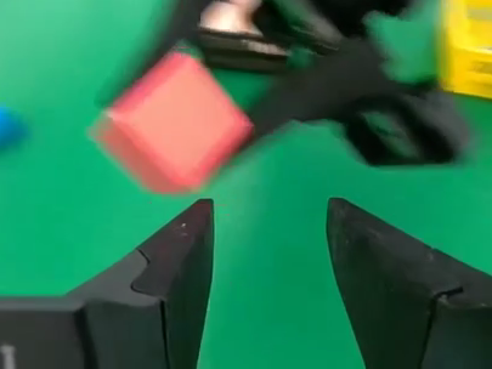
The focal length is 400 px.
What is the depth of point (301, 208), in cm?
28.7
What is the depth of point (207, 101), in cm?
11.9
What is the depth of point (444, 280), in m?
0.062
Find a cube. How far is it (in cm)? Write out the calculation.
Position in the image: (174, 126)
Endpoints: (134, 87), (215, 169)
Apparent span = √((215 − 134)² + (169 − 87)²) = 115 px
Physical span ≈ 3.2 cm
Depth = focal length × physical span ÷ apparent span = 400 × 3.2 ÷ 115 = 11.1 cm
